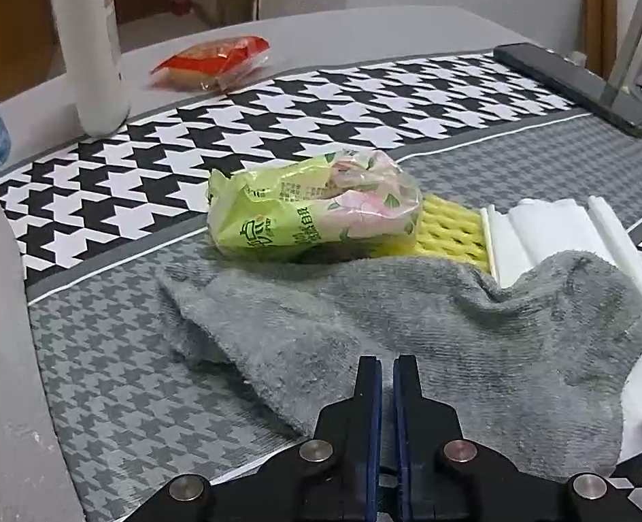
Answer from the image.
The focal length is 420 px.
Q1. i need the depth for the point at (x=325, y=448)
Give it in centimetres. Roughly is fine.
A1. 8 cm from the camera.

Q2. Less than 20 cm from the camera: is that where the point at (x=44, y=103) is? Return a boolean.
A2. false

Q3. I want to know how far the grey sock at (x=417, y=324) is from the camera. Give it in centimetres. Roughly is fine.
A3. The camera is 13 cm from the grey sock at (x=417, y=324).

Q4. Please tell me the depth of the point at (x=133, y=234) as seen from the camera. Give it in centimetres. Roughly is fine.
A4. Roughly 18 cm.

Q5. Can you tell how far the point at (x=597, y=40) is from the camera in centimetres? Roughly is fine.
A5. I'd say 161 cm.

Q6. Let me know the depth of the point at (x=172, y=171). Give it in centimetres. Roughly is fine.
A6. 21 cm or so.

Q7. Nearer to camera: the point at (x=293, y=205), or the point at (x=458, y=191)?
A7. Pretty sure it's the point at (x=293, y=205).

